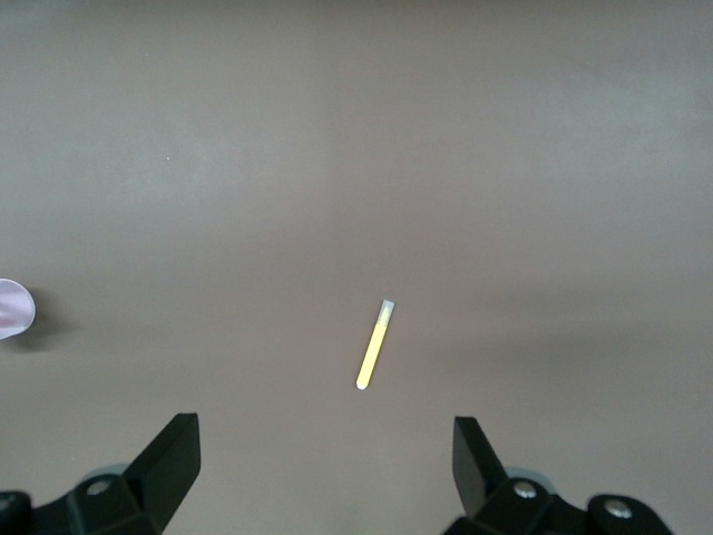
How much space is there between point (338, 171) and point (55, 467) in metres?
0.61

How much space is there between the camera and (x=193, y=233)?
593 mm

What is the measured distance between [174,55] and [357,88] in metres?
0.24

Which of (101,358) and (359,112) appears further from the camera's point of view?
(101,358)

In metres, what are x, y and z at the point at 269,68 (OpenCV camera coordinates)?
(-0.118, -0.263, 0.562)

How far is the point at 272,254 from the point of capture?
1.954 feet

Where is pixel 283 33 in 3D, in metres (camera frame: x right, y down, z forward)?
(-0.098, -0.305, 0.556)

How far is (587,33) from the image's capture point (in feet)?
1.81

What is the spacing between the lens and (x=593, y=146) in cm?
57.1

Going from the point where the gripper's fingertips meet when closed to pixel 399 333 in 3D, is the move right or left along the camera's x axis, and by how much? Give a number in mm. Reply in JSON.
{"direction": "right", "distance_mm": 67}

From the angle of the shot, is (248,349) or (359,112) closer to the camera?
(359,112)

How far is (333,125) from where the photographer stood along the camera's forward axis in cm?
57.1

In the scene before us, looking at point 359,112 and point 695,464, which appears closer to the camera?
point 359,112

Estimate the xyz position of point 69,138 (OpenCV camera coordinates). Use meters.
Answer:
(-0.391, -0.176, 0.577)

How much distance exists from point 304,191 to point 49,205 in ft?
1.16

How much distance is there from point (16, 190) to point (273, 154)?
0.36 metres

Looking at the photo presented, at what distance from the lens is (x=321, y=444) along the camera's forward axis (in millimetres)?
633

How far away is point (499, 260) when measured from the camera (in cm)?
59.3

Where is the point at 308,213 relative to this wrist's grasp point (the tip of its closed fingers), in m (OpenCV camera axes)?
(-0.059, -0.136, 0.424)

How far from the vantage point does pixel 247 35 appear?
55.6 centimetres

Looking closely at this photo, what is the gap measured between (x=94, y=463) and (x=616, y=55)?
3.054 feet

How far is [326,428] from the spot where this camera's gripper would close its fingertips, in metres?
0.50

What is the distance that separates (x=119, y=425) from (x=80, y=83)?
1.583 ft

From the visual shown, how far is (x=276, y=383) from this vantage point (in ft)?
2.04

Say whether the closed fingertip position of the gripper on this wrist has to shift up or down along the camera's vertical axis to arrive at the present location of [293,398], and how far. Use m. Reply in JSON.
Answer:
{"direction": "down", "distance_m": 0.127}
